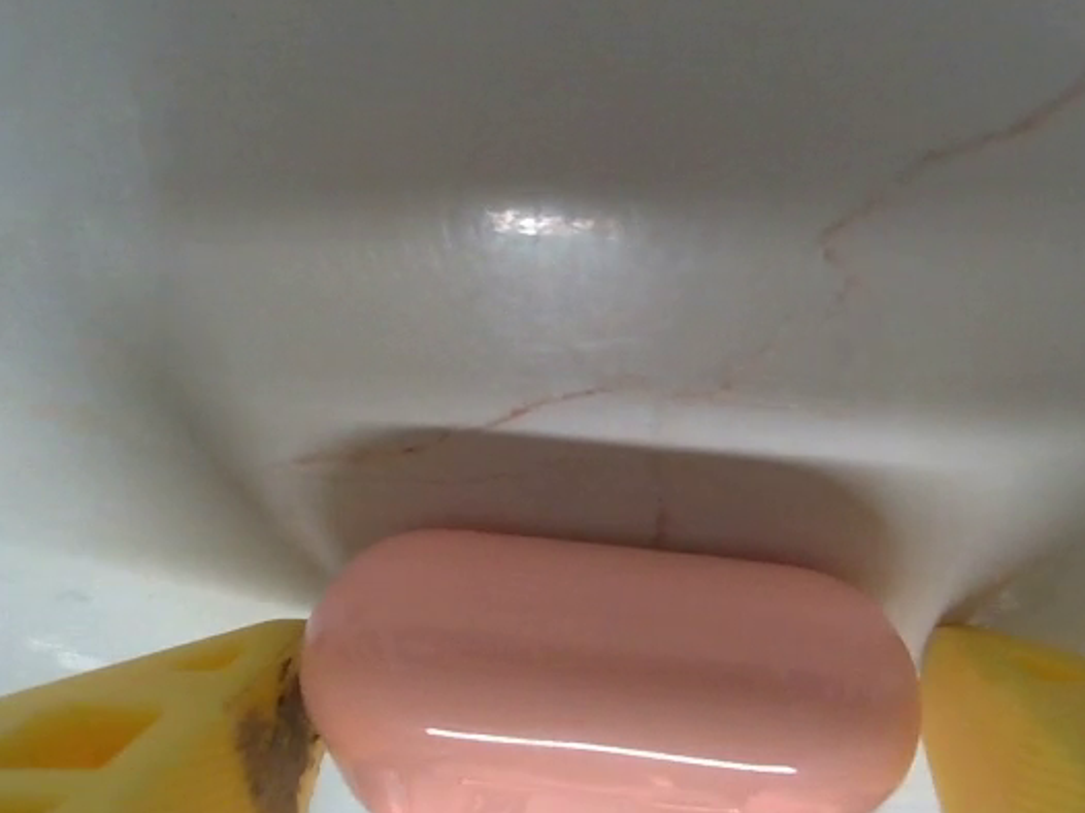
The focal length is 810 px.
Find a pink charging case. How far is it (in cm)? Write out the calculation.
Pixel: (516, 692)
Opposite edges: (301, 670), (916, 738)
Apparent span = sqrt((916 - 301)^2 + (738 - 670)^2) = 619 px
Actual span: about 5.6 cm
Depth = focal length * actual span / apparent span = 810 * 5.6 / 619 = 7.3 cm
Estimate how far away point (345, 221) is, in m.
0.060
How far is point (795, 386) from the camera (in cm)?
6.8
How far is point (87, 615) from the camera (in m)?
0.104
